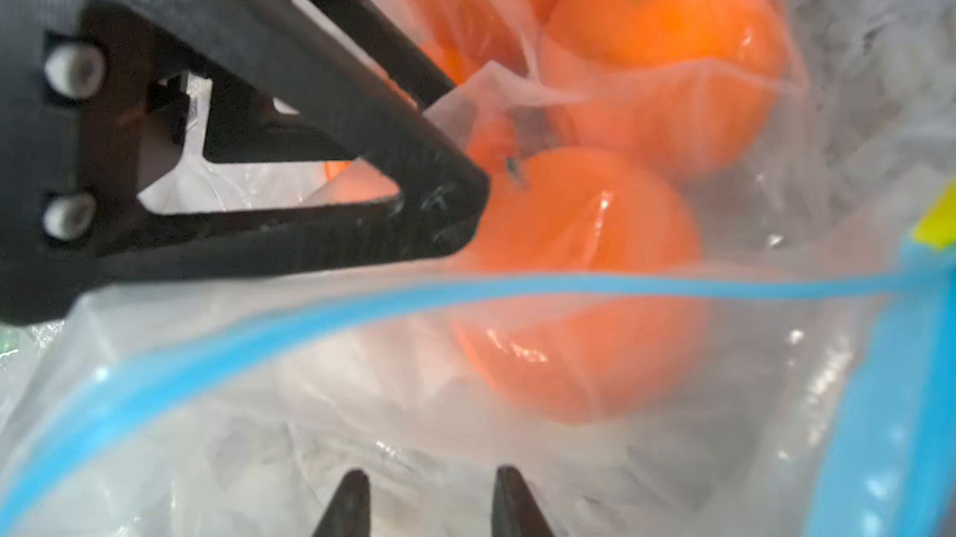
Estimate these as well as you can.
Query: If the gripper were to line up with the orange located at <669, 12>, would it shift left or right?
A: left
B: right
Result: B
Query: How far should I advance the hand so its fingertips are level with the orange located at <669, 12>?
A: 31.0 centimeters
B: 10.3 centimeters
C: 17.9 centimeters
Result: B
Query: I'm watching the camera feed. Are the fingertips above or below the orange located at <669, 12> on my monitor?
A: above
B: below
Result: B
